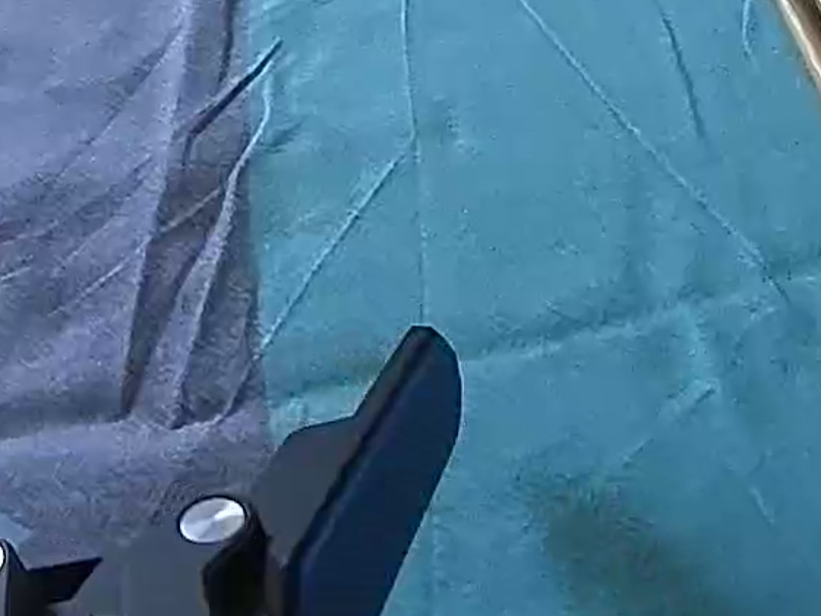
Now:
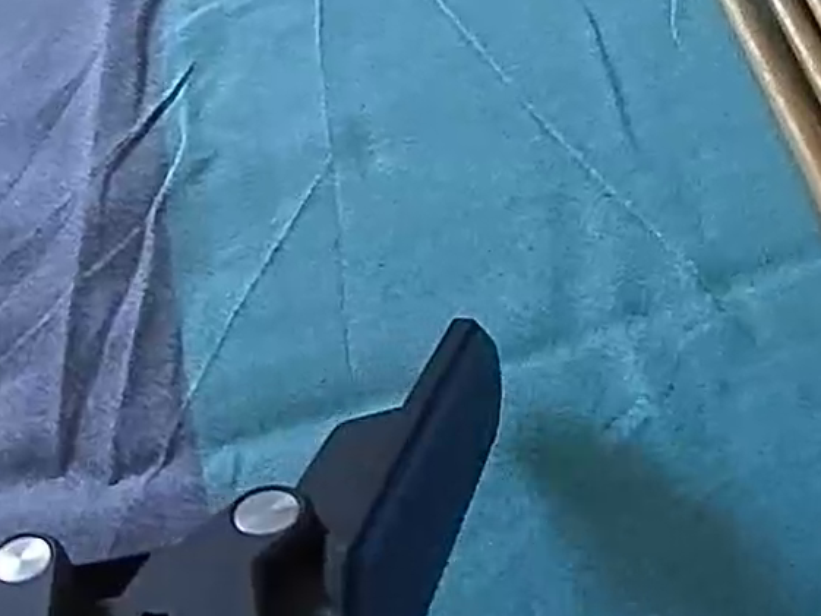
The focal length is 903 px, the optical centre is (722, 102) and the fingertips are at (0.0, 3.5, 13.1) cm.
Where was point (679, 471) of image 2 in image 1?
[735, 442]
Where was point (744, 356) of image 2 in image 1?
[803, 338]
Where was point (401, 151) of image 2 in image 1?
[482, 134]
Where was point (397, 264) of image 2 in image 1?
[475, 237]
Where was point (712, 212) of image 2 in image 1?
[777, 206]
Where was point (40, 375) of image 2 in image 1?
[107, 322]
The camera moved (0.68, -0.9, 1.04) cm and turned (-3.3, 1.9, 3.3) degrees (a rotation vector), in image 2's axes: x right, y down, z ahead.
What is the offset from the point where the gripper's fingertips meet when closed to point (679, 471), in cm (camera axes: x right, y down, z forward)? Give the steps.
In image 1: (735, 442)
Lens distortion: large, but it has little effect on this depth
Corrected for the turn = (735, 442) rotated by (3.3, -1.9, -3.3) degrees = (723, 383)
Disparity in y = 383 - 471 = -88 px
Pixels from centre = 383 - 102 = 281 px
Depth = (focal length * move down - pixels from centre * move ahead) / disparity = (903 * (-0.9) - 281 * 1.04) / (-88) = (-812.7 - 292.24) / (-88) = -1104.94 / (-88) = 12.6 cm
Right of the camera: about -0.6 cm
Down from the camera: about 5.4 cm
From the fingertips = (right, down, depth) - fingertips = (-0.6, 5.4, 12.6) - (0.0, 3.5, 13.1) = (-0.6, 1.9, -0.5) cm
Is that point where the fingertips would close? maybe
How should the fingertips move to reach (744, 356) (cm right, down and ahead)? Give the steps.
In image 1: (803, 338)
Lens distortion: small
Corrected for the turn = (803, 338) rotated by (3.3, -1.9, -3.3) degrees = (784, 279)
Disparity in y = 279 - 356 = -77 px
Pixels from centre = 279 - 102 = 177 px
Depth = (focal length * move down - pixels from centre * move ahead) / disparity = (903 * (-0.9) - 177 * 1.04) / (-77) = (-812.7 - 184.08) / (-77) = -996.78 / (-77) = 12.9 cm
Right of the camera = (x - centre x) * depth / focal length = (744 - 722) * 12.9 / 903 = 0.3 cm
Down from the camera = (y - centre y) * depth / focal length = (356 - 102) * 12.9 / 903 = 3.6 cm
From the fingertips = (right, down, depth) - fingertips = (0.3, 3.6, 12.9) - (0.0, 3.5, 13.1) = (0.3, 0.1, -0.2) cm
Is that point where the fingertips would close? yes
